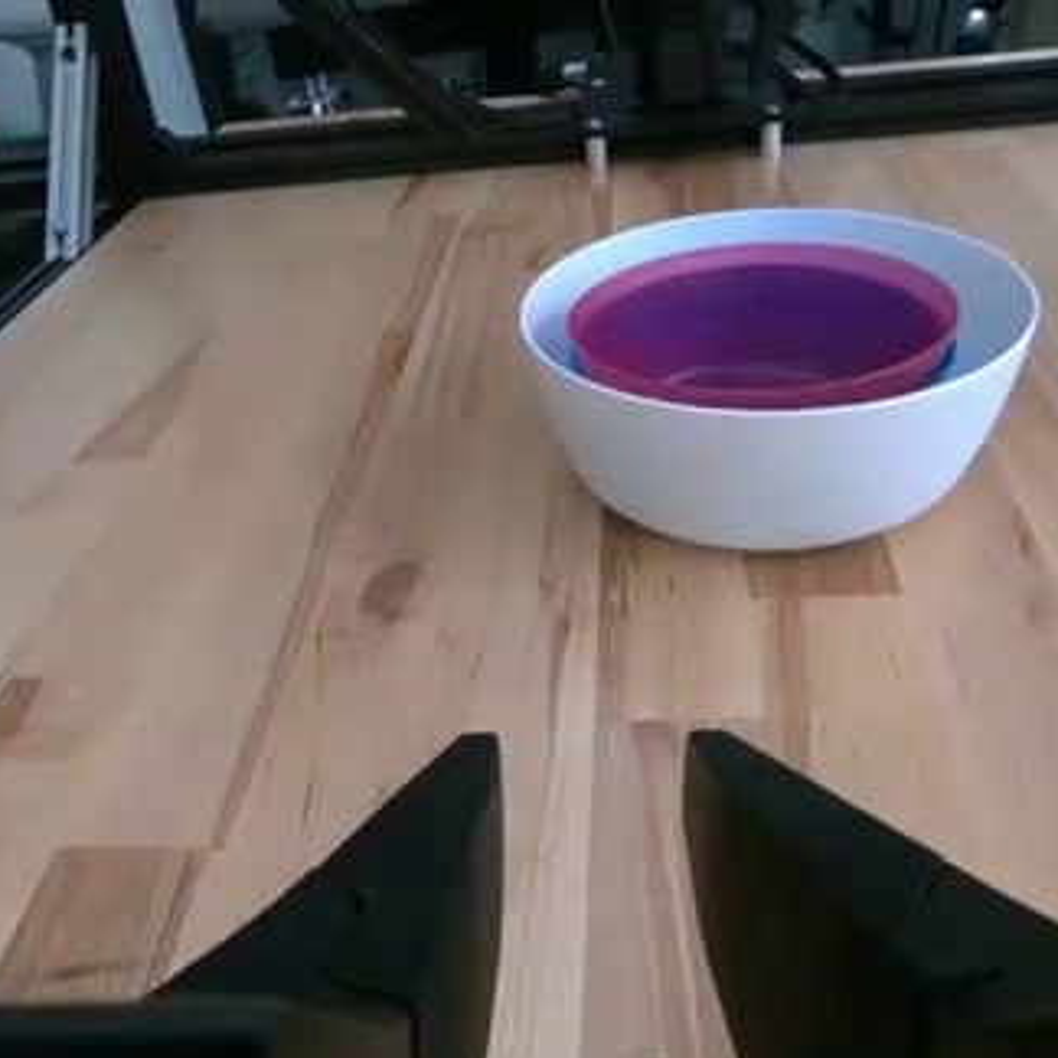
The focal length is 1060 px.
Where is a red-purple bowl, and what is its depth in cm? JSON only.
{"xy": [762, 328], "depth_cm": 38.3}
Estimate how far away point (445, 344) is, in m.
0.477
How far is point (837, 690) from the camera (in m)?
0.281
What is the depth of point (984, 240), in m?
0.512
